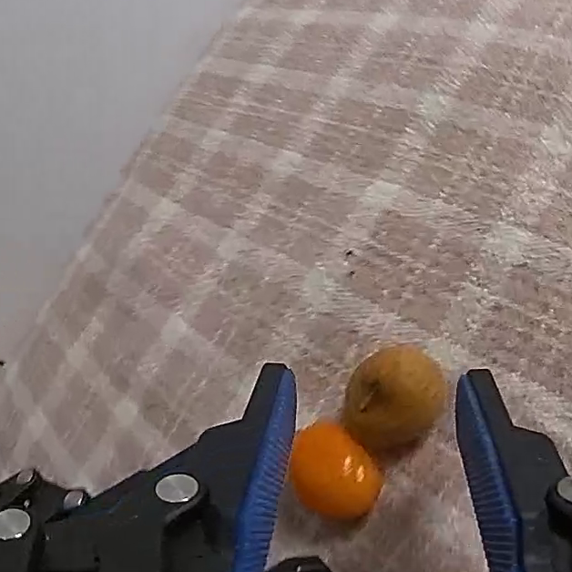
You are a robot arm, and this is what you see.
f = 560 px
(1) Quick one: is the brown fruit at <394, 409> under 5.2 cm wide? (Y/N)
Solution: Y
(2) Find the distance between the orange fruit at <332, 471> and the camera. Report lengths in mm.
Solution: About 136 mm
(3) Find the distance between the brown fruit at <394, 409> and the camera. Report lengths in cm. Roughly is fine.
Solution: About 14 cm
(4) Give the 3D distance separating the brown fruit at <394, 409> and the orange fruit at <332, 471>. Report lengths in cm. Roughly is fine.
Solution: About 2 cm
